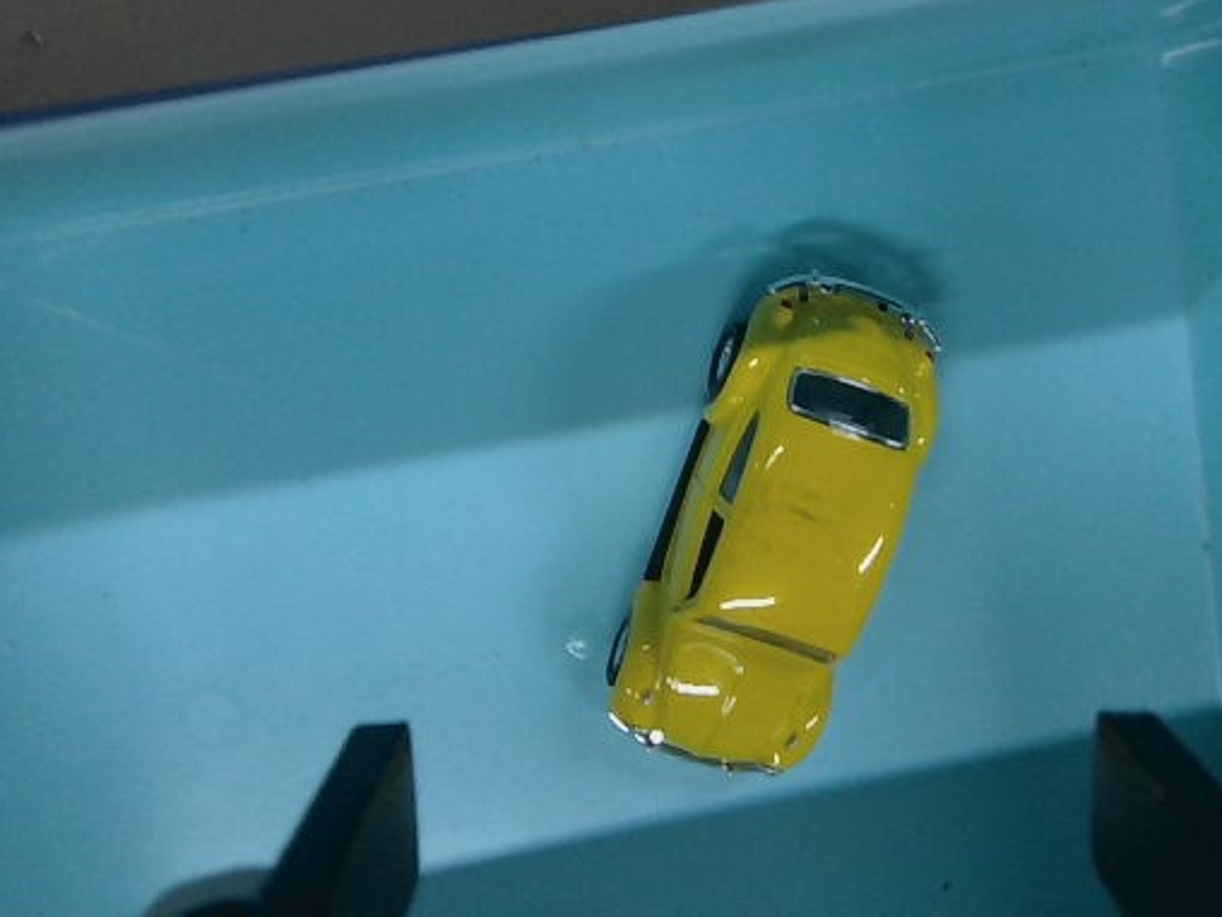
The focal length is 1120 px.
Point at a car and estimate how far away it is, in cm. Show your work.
Location: (785, 518)
Endpoints: (698, 758), (863, 286)
Size in the image = sqrt((863 - 698)^2 + (758 - 286)^2) = 500 px
Physical size: about 10.0 cm
Distance = focal length * physical size / size in the image = 1120 * 10.0 / 500 = 22.4 cm
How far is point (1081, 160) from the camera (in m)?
0.244
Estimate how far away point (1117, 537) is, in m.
0.263
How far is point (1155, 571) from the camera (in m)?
0.265
